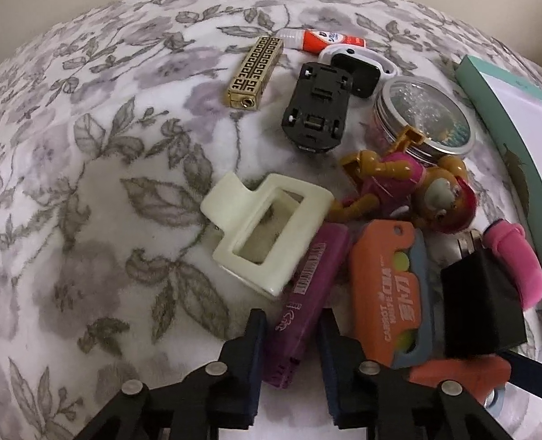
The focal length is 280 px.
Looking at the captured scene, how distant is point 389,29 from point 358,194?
24.4cm

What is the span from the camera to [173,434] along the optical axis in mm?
49

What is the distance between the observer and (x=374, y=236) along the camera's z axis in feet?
0.385

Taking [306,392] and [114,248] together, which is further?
[114,248]

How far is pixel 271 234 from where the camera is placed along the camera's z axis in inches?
5.36

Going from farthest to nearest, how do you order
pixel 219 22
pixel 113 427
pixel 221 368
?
1. pixel 219 22
2. pixel 221 368
3. pixel 113 427

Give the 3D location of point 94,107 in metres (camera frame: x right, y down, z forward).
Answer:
(-0.149, -0.098, 0.183)

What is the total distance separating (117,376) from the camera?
108 millimetres

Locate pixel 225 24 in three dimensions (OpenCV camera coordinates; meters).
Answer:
(-0.050, -0.204, 0.229)

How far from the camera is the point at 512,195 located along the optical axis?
0.507 ft

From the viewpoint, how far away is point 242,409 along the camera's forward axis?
0.209ft

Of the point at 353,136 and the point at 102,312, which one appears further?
the point at 353,136

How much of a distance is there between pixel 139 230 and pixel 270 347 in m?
0.093

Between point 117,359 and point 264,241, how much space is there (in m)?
0.100

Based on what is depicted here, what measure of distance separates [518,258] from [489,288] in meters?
0.021

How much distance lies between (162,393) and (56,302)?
0.110 m

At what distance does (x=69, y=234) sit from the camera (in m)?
0.139

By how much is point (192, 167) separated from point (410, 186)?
0.392ft

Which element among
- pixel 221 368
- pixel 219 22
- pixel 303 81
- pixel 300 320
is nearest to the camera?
pixel 221 368

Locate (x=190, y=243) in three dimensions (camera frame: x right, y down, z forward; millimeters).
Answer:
(-41, 12, 137)

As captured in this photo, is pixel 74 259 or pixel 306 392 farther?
pixel 74 259

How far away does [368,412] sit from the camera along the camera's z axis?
5.9cm

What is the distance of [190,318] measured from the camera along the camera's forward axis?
12.2cm
